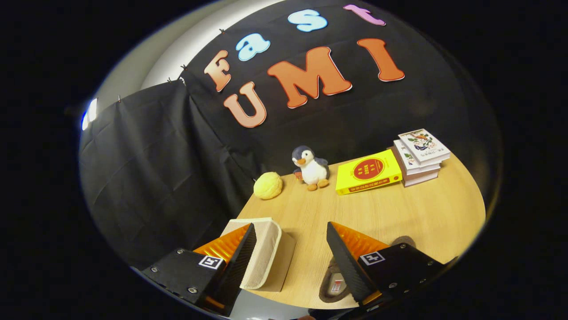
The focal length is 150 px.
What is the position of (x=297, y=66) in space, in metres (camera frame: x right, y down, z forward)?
(0.042, -0.566, 0.561)

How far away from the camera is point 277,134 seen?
879 mm

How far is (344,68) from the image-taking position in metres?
0.489

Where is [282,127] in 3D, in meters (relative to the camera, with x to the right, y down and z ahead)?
(-0.036, -0.260, 0.830)

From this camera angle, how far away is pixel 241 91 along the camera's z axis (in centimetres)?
76.7

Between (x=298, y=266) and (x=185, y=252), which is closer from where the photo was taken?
(x=185, y=252)

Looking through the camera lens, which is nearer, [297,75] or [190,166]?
[297,75]

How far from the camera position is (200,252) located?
7.7 centimetres

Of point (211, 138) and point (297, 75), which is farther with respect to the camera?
point (211, 138)

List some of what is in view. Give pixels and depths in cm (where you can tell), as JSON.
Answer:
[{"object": "beige fabric storage box", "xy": [264, 255], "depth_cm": 28.5}, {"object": "shoe", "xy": [335, 282]}, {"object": "counter", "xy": [399, 218], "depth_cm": 32.5}]

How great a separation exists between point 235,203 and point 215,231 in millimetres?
333

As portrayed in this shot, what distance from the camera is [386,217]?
358 mm

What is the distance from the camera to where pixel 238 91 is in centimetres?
77.2

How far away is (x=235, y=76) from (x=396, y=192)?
3.543ft

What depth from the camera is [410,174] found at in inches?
14.80

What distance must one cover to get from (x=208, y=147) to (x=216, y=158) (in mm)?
127

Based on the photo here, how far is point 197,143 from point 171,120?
0.329m

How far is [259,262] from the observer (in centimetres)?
26.5
